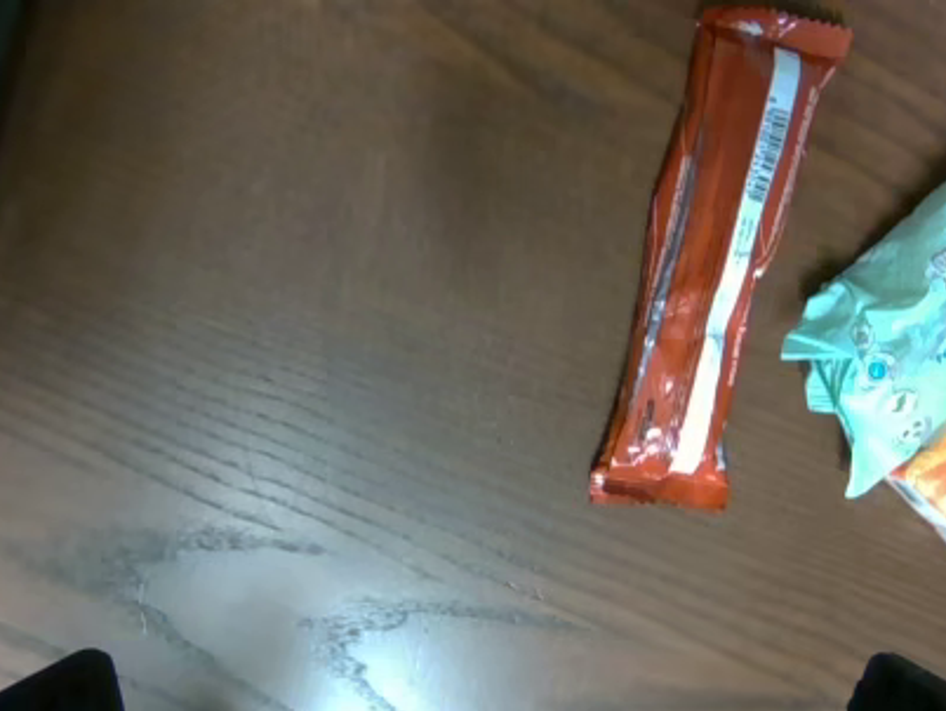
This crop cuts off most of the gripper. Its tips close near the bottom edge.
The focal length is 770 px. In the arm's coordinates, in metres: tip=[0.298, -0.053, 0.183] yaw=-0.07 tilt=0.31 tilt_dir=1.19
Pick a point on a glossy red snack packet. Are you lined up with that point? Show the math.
Glossy red snack packet: pixel (768, 55)
Where the gripper would land: (431, 433)
Gap right in the picture ~ 0.112 m
Gap up in the picture ~ 0.131 m
Picture right, in the arm's axes = (cos(yaw), sin(yaw)) = (cos(-0.07), sin(-0.07)) = (0.998, -0.070)
Picture up, in the arm's axes = (-sin(yaw), cos(yaw)) = (0.070, 0.998)
Move = gap right * picture right + gap up * picture up = 0.112 * (0.998, -0.070) + 0.131 * (0.070, 0.998) = (0.121, 0.123) m
Goal = tip + move = (0.298, -0.053) + (0.121, 0.123) = (0.419, 0.070) m
Length of the move = sqrt(0.121**2 + 0.123**2) = 0.173 m
Lined up (within 0.02 m)? 0.173 >= 0.02, so no
